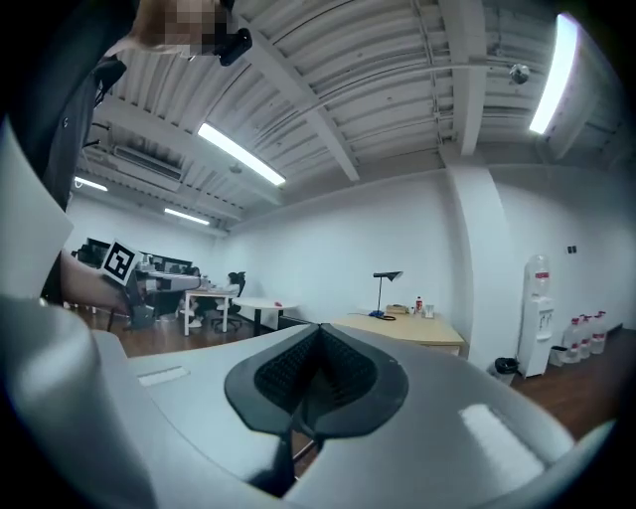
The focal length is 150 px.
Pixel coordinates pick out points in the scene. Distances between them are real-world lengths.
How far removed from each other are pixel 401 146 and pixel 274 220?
2.92m

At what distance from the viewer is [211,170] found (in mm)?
2506

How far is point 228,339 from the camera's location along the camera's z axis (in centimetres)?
211.2

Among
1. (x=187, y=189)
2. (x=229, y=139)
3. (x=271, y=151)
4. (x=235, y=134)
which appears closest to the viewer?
(x=229, y=139)

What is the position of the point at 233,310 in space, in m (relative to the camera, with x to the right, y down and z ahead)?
(-1.933, 1.348, 2.919)

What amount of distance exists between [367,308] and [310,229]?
5.488 ft

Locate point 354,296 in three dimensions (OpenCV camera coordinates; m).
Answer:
(0.492, 0.680, 2.091)

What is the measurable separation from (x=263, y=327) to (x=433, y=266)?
3.31 meters

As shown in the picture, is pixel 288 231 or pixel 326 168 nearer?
pixel 326 168

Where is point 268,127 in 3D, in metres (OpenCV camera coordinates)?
(-0.710, -1.684, 1.672)

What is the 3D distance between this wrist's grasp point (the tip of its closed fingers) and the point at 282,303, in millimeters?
2208

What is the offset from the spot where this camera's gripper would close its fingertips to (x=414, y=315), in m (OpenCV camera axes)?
(1.059, 0.680, 1.325)

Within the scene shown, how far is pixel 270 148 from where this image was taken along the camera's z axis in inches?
81.18

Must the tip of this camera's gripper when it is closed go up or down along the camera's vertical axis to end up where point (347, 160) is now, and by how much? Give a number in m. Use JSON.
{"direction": "up", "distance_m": 1.298}

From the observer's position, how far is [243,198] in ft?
12.02

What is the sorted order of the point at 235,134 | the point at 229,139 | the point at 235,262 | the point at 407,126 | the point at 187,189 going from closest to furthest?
the point at 229,139 → the point at 407,126 → the point at 235,134 → the point at 187,189 → the point at 235,262

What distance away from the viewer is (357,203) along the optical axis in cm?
233.5

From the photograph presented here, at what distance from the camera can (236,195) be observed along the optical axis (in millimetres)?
3499

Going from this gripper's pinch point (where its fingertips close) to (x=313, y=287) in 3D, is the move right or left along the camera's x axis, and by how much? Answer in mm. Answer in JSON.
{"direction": "left", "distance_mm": 108}

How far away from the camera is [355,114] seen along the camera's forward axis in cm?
146.8

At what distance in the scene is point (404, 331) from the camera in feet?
3.07

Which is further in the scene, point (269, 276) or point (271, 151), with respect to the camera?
point (269, 276)

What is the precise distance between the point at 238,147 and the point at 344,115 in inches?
52.27

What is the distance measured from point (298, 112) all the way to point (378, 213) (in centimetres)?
174.2

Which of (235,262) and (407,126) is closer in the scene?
(407,126)

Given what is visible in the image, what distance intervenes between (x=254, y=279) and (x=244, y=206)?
2.23 m

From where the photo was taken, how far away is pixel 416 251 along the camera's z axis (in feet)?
5.72
